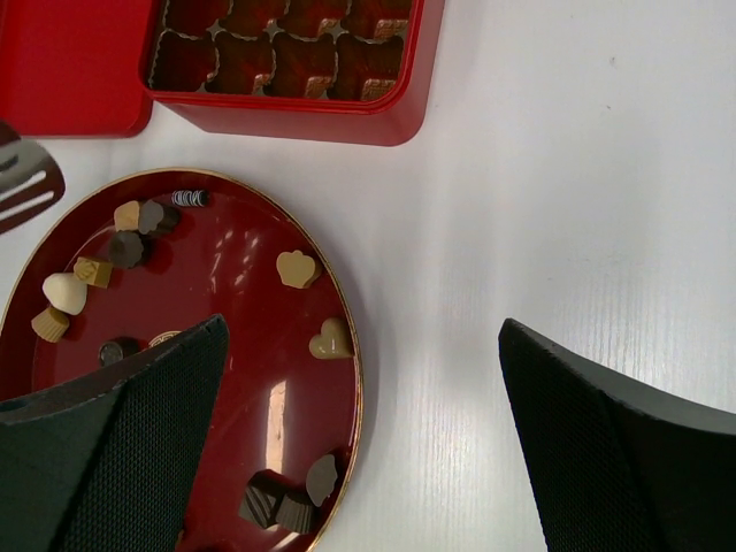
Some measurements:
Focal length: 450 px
1. If the white chocolate at <64, 290> stays put and the dark chocolate at <265, 491> is nudged so they touch, which way is the dark chocolate at <265, 491> nudged, right or left, as the camera sees it?
left
2. Dragging the mouse pointer from the dark chocolate at <265, 491> to the white chocolate at <64, 290> in this image, which way would it move, left or right?
left
3. A graduated filter darkens the photo progressively toward its bottom edge. Which of the white chocolate at <64, 290> or the dark chocolate at <265, 491> gets darkened more?
the dark chocolate
